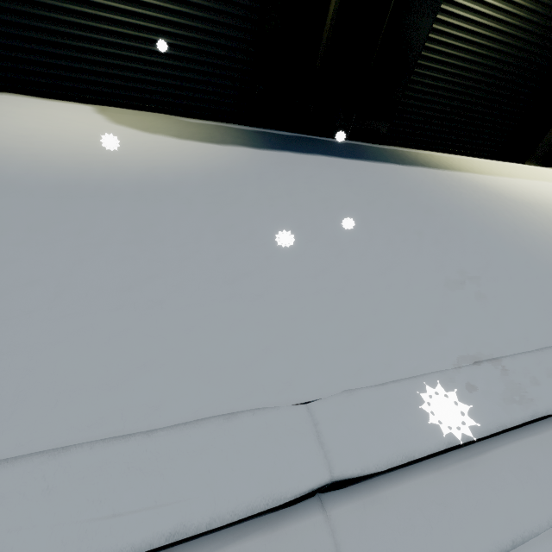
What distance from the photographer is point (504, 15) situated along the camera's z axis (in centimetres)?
546

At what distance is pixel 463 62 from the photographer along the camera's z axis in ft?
19.2

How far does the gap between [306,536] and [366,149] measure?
19.3 feet

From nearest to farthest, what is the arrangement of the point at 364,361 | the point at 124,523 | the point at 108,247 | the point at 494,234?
the point at 124,523 < the point at 364,361 < the point at 108,247 < the point at 494,234

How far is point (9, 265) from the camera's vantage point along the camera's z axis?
1668 millimetres

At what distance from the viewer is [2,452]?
1.02 m

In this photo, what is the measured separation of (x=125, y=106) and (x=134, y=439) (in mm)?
5543

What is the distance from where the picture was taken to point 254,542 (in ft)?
3.65

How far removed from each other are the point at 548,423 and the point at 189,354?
2.30 meters

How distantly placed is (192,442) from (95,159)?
3040 mm

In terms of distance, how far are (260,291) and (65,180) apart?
212cm

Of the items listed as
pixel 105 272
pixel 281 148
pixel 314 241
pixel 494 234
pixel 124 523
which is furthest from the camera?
pixel 281 148

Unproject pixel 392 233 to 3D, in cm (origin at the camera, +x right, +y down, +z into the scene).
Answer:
(125, -46, 295)

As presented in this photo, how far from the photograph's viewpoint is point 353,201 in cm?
342

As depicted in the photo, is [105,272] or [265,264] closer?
[105,272]

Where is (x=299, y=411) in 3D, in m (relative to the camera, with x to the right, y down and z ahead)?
(0.11, 0.65, 1.32)

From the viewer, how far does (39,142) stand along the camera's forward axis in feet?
9.74

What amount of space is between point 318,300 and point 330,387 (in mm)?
639

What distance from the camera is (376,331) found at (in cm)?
185

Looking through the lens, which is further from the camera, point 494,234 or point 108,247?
point 494,234

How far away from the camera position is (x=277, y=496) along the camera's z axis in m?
1.07

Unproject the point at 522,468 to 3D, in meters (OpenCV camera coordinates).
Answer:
(1.36, 1.07, 1.53)

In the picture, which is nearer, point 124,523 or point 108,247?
point 124,523
